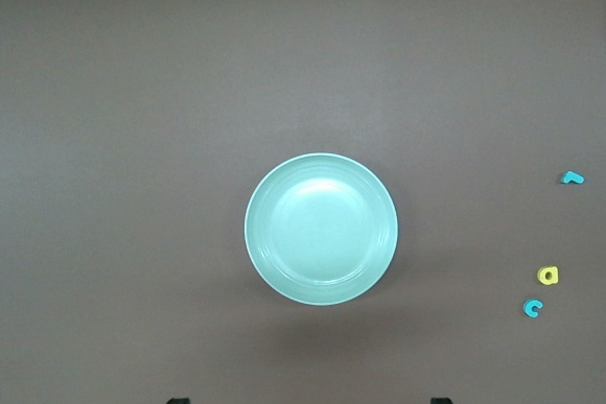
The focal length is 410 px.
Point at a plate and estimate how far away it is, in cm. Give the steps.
Pixel: (321, 215)
Edge pixels: (245, 229), (397, 229)
Size in pixels = 397 - 245 = 152 px
Actual size: about 19.7 cm
Distance from the camera = focal length * actual size / size in pixels = 410 * 19.7 / 152 = 53.1 cm
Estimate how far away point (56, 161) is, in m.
0.53
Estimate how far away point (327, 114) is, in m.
0.52
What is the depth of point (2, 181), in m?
0.53
